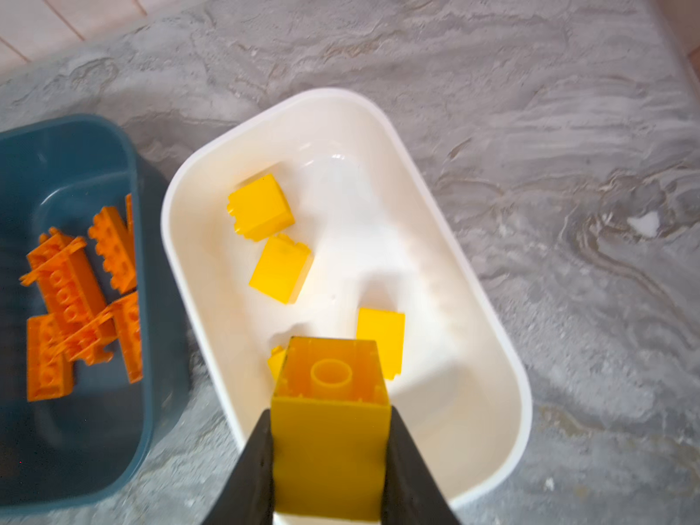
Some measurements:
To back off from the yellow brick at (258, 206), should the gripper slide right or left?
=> Right.
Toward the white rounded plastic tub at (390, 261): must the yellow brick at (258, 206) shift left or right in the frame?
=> Right.
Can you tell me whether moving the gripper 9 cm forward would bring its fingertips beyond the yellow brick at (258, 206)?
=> No.
